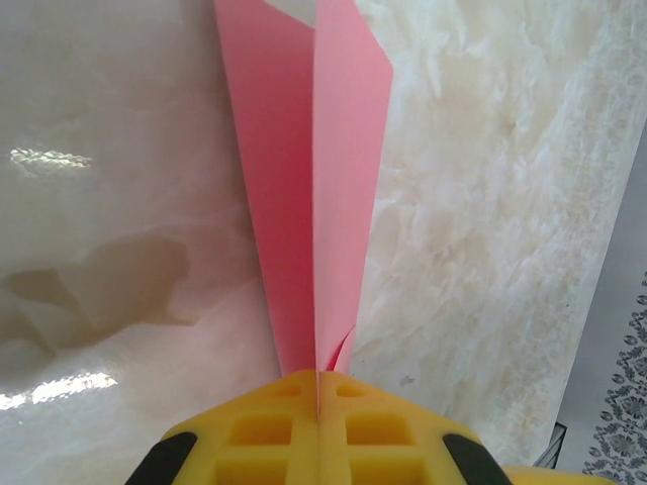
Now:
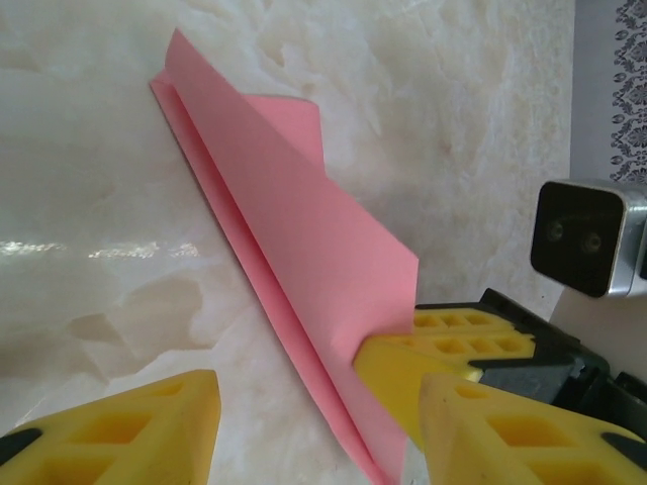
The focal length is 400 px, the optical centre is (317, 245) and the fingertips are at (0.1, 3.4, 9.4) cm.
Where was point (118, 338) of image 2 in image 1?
[73, 303]
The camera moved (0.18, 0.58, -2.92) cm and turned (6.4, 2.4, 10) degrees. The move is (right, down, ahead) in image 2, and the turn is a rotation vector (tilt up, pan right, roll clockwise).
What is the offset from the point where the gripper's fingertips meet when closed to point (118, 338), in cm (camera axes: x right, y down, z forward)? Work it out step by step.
Same point in image 1: (73, 303)
Lens distortion: small
Without the rotation = (73, 303) rotated by (-6.4, -2.4, -10) degrees = (61, 397)
Parallax in y = 397 − 338 = 59 px
Pixels from centre = 397 − 245 = 152 px
Depth = (focal length × move down − pixels from centre × move ahead) ÷ parallax = (400 × 0.58 − 152 × (-2.92)) ÷ 59 = (232 − (-443.84)) ÷ 59 = 675.84 ÷ 59 = 11.5 cm
Right of the camera = (x − centre x) × depth ÷ focal length = (118 − 317) × 11.5 ÷ 400 = -5.7 cm
Down from the camera = (y − centre y) × depth ÷ focal length = (338 − 245) × 11.5 ÷ 400 = 2.7 cm
Offset = (right, down, depth) − fingertips = (-5.7, 2.7, 11.5) − (0.1, 3.4, 9.4) = (-5.8, -0.7, 2.1) cm
Between the fingers? no
